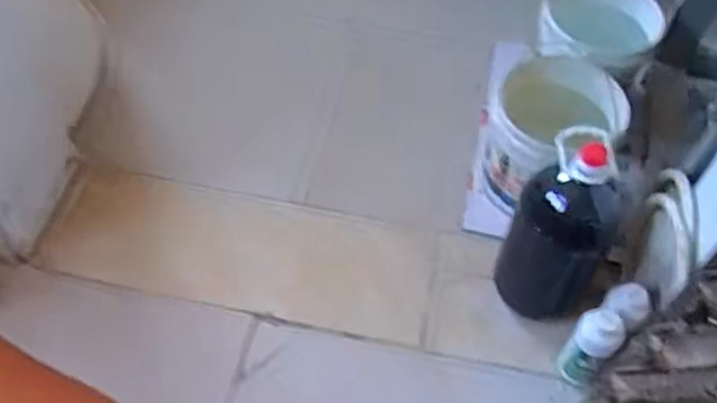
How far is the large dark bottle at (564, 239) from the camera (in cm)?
131.1
